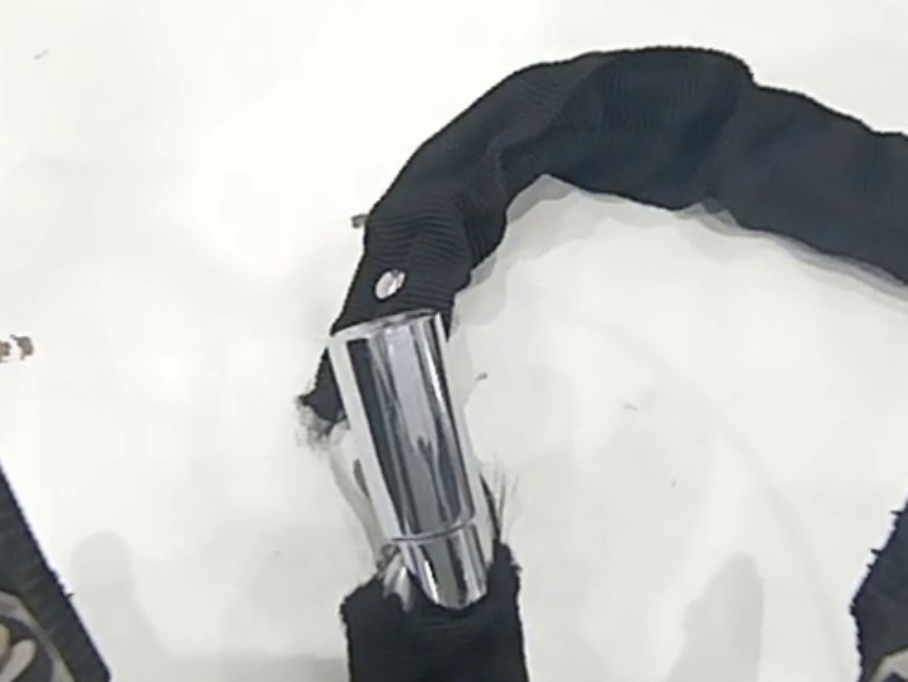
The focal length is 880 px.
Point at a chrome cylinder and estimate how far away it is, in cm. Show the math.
Location: (414, 471)
Opposite edges: (379, 318), (452, 607)
Size in pixels = sqrt((452 - 379)**2 + (607 - 318)**2) = 298 px
Physical size ~ 4.7 cm
Depth = focal length * physical size / size in pixels = 880 * 4.7 / 298 = 13.9 cm
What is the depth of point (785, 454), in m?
0.179
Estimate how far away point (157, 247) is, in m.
0.187
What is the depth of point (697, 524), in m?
0.173
